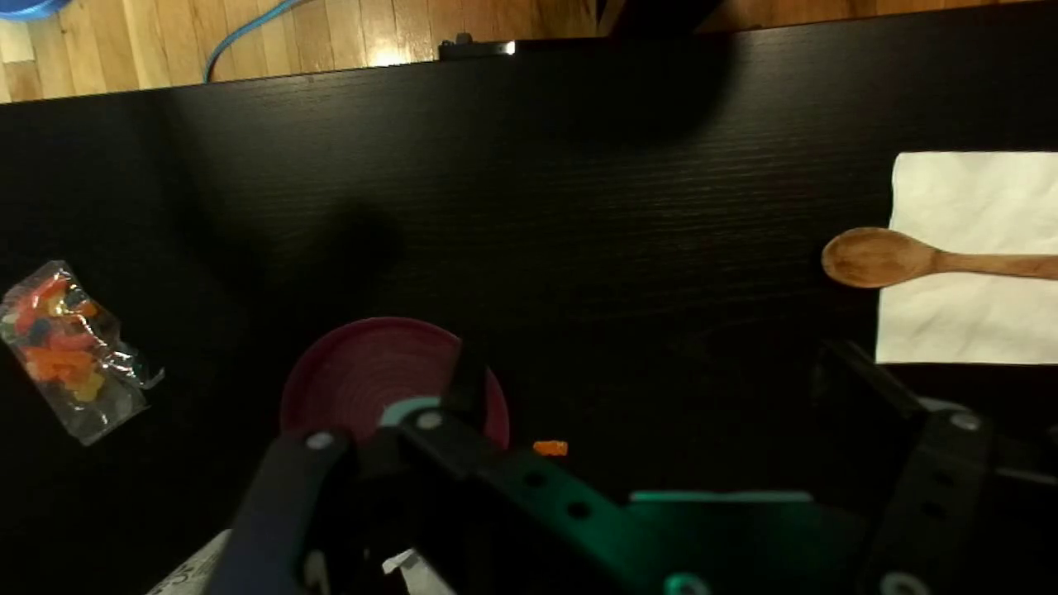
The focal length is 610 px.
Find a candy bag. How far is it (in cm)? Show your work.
Position in the image: (65, 348)
Edge pixels: (21, 281), (129, 418)
Span in the image = √((129 - 21)² + (418 - 281)²) = 174 px
Actual span ≈ 14.1 cm
Distance from the camera = focal length · actual span / span in the image = 610 · 14.1 / 174 = 49.4 cm
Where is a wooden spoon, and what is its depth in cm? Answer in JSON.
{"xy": [881, 258], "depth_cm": 46.5}
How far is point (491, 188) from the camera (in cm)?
47.3
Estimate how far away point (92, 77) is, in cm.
146.5
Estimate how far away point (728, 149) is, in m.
0.462
